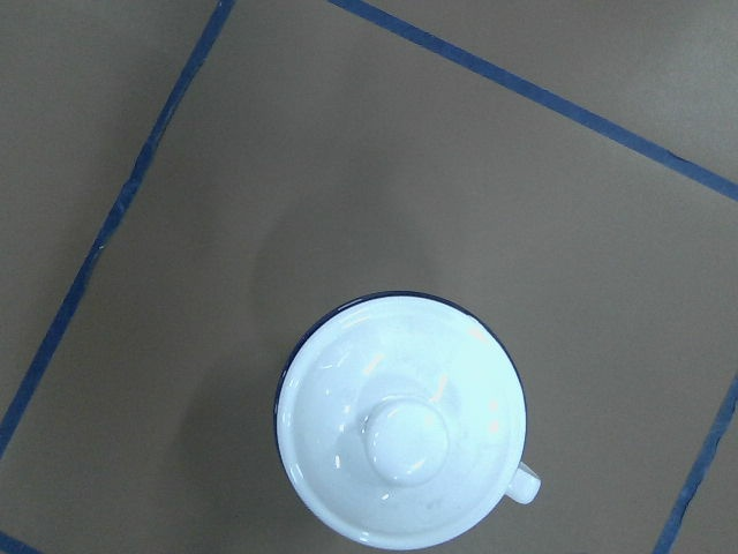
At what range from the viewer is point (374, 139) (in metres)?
0.338

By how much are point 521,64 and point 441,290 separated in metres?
0.152

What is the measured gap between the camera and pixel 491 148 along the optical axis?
0.338 meters

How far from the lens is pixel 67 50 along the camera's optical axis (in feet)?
1.116

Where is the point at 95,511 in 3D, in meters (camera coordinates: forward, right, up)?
(0.330, -0.169, -0.143)

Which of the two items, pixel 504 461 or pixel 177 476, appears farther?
pixel 177 476

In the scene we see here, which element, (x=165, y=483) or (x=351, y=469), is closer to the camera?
(x=351, y=469)

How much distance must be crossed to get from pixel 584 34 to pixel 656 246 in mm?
142

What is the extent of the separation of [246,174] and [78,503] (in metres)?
0.228

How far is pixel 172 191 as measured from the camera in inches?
13.27

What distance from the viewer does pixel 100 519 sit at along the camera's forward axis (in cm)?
32.9

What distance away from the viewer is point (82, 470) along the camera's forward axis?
33.1 centimetres

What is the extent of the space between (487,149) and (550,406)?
165mm

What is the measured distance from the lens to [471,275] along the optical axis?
0.335 meters

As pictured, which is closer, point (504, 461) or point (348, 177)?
point (504, 461)

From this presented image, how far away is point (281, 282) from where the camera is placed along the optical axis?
13.21 inches

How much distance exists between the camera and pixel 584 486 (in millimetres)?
331

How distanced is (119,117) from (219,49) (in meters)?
0.077

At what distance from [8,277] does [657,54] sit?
17.06 inches

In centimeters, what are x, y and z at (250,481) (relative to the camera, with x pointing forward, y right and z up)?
(33.0, -7.3, -12.4)

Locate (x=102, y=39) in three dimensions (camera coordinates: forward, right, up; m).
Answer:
(0.340, -0.170, 0.153)
